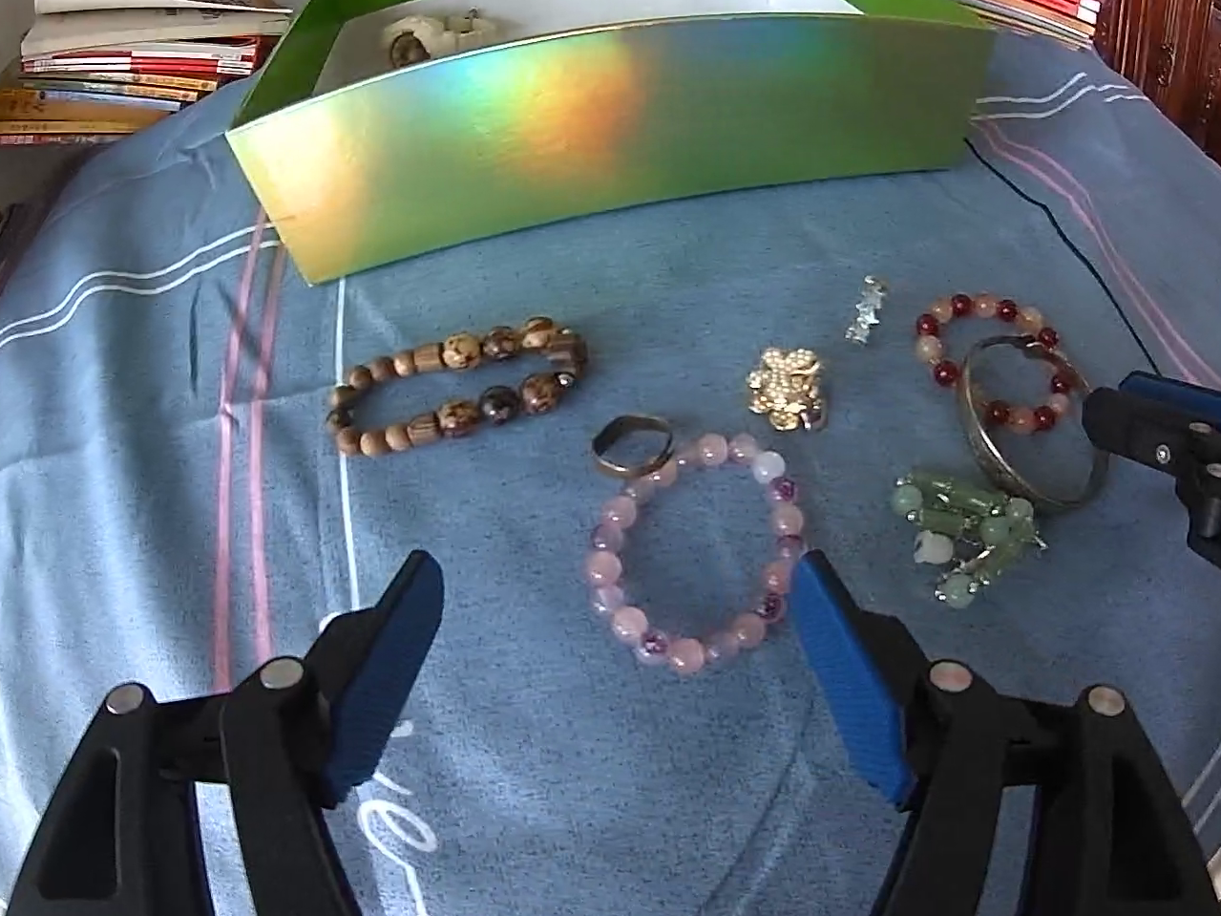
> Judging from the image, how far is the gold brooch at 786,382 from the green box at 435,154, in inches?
4.9
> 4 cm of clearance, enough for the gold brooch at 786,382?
Yes
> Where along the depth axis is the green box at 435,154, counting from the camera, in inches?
6.5
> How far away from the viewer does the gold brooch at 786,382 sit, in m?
0.148
